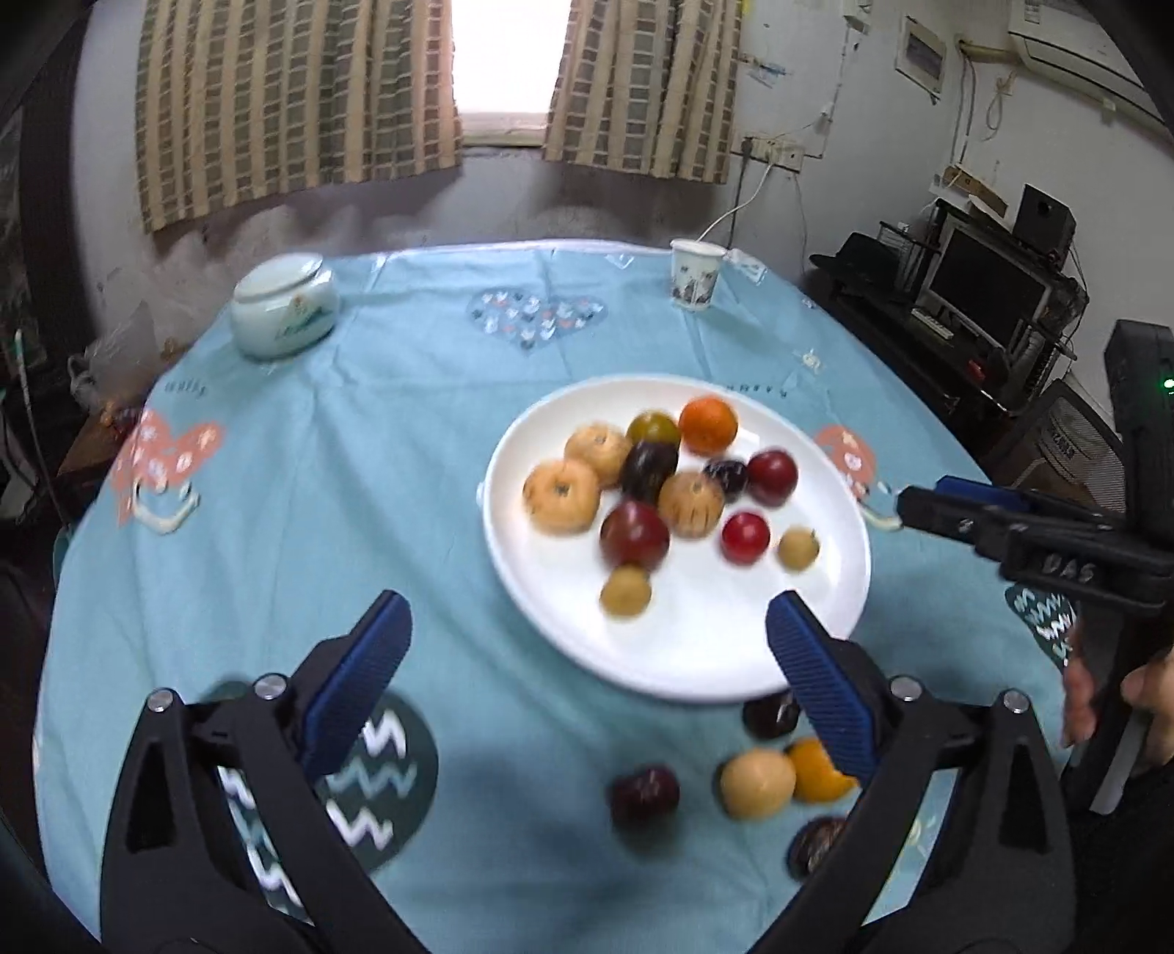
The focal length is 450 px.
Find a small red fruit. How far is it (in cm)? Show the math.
Position in the image: (745, 537)
Endpoints: (736, 564), (753, 513)
Span in pixels = sqrt((753 - 736)^2 + (564 - 513)^2) = 54 px
Real span: about 3.3 cm
Depth = focal length * real span / span in pixels = 450 * 3.3 / 54 = 27.5 cm
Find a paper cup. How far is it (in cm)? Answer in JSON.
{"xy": [693, 274], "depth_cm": 51.8}
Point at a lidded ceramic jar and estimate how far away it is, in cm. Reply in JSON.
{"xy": [283, 304], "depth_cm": 35.9}
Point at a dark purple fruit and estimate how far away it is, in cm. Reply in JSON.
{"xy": [649, 471], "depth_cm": 27.2}
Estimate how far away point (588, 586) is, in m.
0.251
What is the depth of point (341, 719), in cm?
6.8
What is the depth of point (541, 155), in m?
0.909
